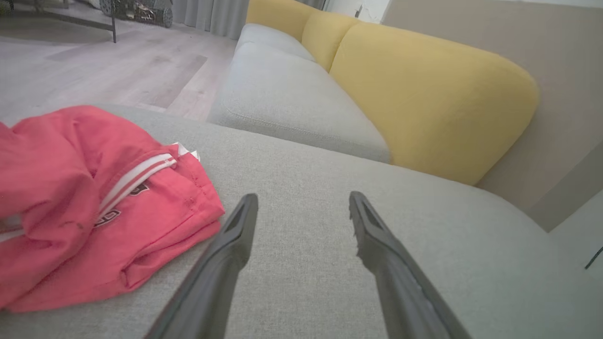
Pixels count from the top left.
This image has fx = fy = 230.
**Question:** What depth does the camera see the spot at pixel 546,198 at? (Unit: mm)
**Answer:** 632 millimeters

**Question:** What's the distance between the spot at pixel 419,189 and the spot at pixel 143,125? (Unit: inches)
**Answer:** 19.9 inches

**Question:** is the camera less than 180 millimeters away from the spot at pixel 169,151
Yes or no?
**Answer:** no

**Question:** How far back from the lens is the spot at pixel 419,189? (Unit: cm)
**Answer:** 45.7 centimeters

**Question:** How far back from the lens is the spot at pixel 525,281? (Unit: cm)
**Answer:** 32.6 centimeters

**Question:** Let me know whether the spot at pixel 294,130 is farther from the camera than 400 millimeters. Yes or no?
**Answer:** yes

